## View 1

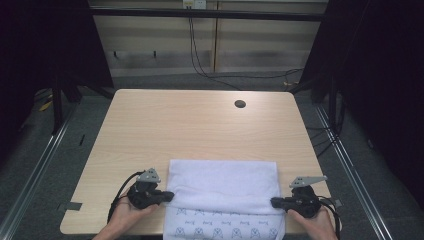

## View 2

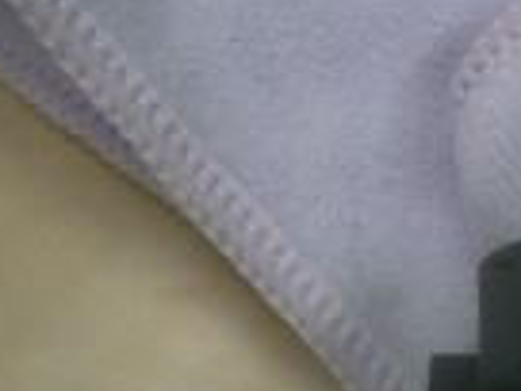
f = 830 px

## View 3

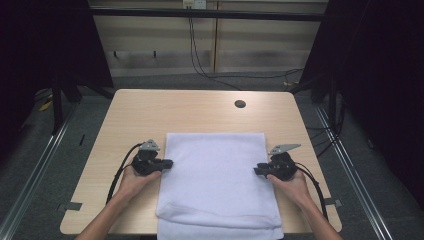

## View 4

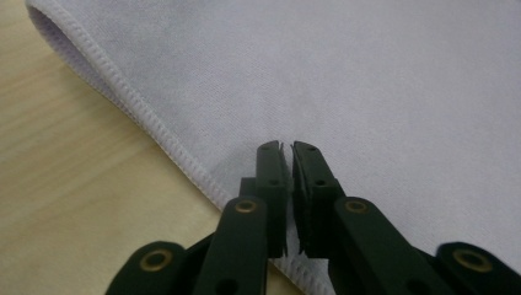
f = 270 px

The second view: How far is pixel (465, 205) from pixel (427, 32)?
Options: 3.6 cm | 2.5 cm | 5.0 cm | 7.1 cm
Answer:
3.6 cm
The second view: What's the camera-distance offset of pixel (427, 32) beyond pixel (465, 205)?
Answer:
2.0 cm
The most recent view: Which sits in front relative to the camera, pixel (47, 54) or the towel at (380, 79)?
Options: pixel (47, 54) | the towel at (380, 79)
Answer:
pixel (47, 54)
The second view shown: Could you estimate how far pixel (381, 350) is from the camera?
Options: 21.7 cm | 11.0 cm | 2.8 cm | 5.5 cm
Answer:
11.0 cm
